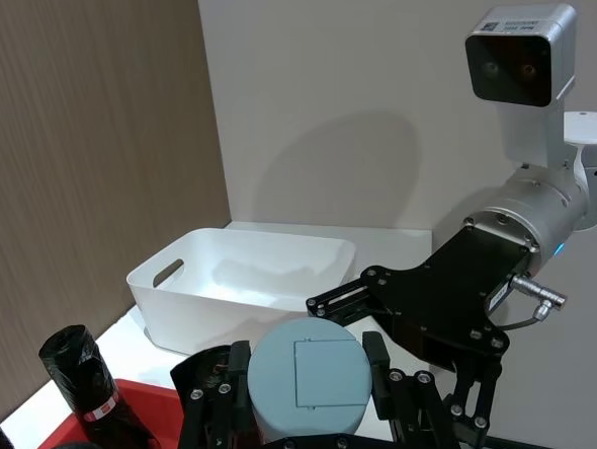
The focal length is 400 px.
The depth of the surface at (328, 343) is 0.167 m.
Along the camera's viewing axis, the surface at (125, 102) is 0.656 m out.
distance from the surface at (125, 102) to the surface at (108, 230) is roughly 0.215 m
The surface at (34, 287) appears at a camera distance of 0.514 m.
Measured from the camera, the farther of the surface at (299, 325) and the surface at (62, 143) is the surface at (62, 143).
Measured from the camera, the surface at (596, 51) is 0.677 m away.
